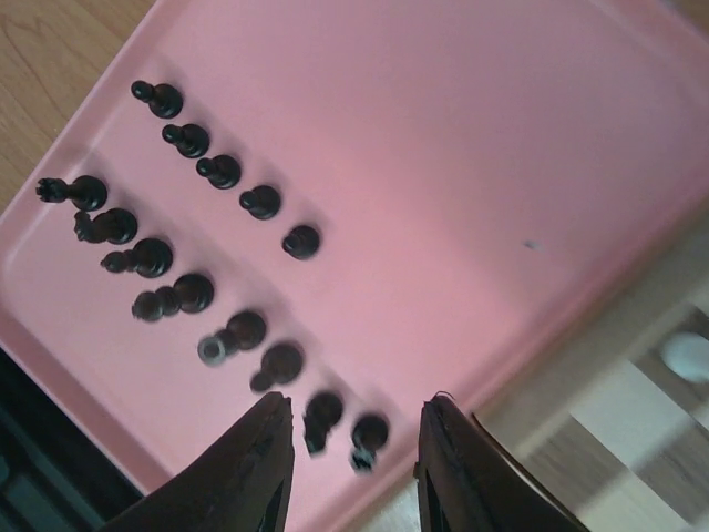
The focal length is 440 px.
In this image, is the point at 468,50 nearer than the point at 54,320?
Yes

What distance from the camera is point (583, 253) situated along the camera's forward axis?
180 millimetres

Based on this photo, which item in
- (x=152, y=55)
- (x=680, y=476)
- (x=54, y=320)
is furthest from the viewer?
(x=54, y=320)

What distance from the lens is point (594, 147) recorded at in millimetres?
176

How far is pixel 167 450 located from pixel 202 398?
35 millimetres

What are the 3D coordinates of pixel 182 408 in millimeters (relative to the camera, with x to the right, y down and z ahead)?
(-87, 72, 216)

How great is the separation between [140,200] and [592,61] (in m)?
0.210

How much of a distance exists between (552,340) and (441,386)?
5.2 cm

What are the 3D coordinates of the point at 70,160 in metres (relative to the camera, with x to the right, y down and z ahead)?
(-0.139, -0.051, 0.210)

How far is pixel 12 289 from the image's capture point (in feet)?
0.739

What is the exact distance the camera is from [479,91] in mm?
182

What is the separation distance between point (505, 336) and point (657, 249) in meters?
0.066

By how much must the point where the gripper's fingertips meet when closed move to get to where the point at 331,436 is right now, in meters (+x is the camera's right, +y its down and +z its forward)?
(-0.012, 0.047, 0.109)

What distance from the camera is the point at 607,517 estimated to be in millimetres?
167

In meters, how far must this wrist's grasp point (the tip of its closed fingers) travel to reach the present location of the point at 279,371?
0.103

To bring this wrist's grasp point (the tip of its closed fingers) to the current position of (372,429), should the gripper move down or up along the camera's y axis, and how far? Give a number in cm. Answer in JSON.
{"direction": "down", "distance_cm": 4.0}

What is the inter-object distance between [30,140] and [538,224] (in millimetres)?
250

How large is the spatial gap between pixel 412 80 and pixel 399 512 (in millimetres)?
183

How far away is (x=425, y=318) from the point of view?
193 mm

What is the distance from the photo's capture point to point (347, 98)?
0.625 ft

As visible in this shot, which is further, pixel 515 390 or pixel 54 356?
pixel 54 356

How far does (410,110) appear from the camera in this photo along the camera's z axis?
7.35 inches

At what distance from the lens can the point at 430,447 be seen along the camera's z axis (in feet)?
0.283

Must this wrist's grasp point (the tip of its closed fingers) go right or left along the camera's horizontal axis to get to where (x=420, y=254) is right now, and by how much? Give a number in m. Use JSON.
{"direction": "right", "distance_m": 0.028}

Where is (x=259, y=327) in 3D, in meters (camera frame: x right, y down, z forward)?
(-0.045, 0.029, 0.202)

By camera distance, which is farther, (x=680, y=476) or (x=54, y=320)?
(x=54, y=320)

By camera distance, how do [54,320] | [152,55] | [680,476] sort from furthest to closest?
[54,320]
[152,55]
[680,476]
